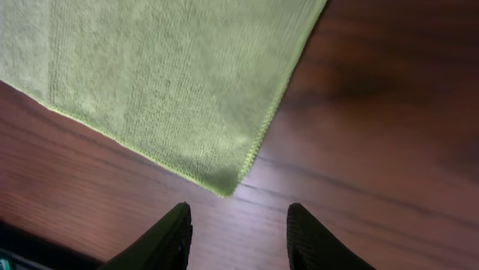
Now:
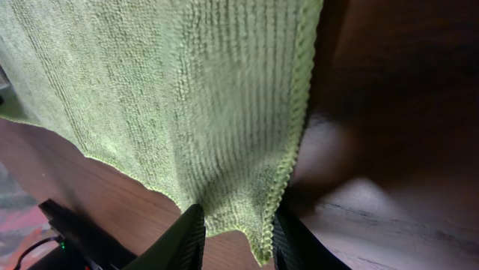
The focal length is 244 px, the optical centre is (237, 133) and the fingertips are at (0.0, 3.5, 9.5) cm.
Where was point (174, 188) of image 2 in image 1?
[149, 145]
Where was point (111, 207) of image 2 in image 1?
[31, 170]
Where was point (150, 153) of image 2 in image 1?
[140, 115]
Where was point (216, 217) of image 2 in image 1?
[189, 173]
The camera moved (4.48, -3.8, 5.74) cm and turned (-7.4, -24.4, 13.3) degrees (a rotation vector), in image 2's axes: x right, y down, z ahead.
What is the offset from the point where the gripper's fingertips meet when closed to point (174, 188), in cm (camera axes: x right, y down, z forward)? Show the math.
Same point in image 1: (149, 145)
Lens distortion: small
With the camera's turn undone = (149, 145) rotated by (7.4, 24.4, -13.3) degrees = (257, 121)
Parallax in x = 257 − 174 = 83 px
Pixels from centre = 257 − 237 = 20 px
Depth = (focal length × move right − pixels from centre × move ahead) / parallax = (244 × 4.48 − 20 × 5.74) / 83 = (1093.12 − 114.8) / 83 = 978.32 / 83 = 11.8 cm
Right of the camera = (x − centre x) × depth / focal length = (174 − 237) × 11.8 / 244 = -3.0 cm
Down from the camera = (y − centre y) × depth / focal length = (188 − 133) × 11.8 / 244 = 2.7 cm
From the fingertips = (right, down, depth) − fingertips = (-3.0, 2.7, 11.8) − (0.0, 3.5, 9.5) = (-3.0, -0.8, 2.3) cm
Between the fingers? no
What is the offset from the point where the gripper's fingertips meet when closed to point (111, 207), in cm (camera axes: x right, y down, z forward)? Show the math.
Same point in image 1: (31, 170)
Lens distortion: small
With the camera's turn undone = (31, 170) rotated by (7.4, 24.4, -13.3) degrees = (176, 160)
Parallax in x = 176 − 111 = 65 px
Pixels from centre = 176 − 237 = -61 px
Depth = (focal length × move right − pixels from centre × move ahead) / parallax = (244 × 4.48 − (-61) × 5.74) / 65 = (1093.12 − (-350.14)) / 65 = 1443.26 / 65 = 22.2 cm
Right of the camera = (x − centre x) × depth / focal length = (111 − 237) × 22.2 / 244 = -11.5 cm
Down from the camera = (y − centre y) × depth / focal length = (207 − 133) × 22.2 / 244 = 6.7 cm
From the fingertips = (right, down, depth) − fingertips = (-11.5, 6.7, 22.2) − (0.0, 3.5, 9.5) = (-11.5, 3.2, 12.7) cm
Between the fingers? no
